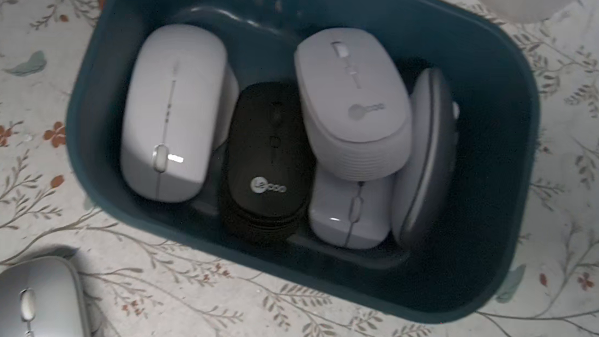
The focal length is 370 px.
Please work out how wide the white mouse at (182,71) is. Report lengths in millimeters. It's about 56 mm across.
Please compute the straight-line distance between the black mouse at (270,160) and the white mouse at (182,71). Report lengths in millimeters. Around 73 mm, point to point.
